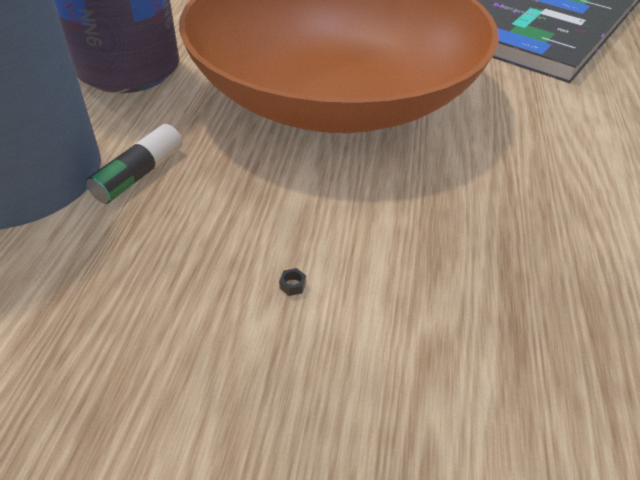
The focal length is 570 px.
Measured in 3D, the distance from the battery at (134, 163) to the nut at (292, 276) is 0.095 m.
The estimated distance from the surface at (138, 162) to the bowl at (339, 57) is 0.153 m.
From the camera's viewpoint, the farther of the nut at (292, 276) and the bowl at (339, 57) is the bowl.
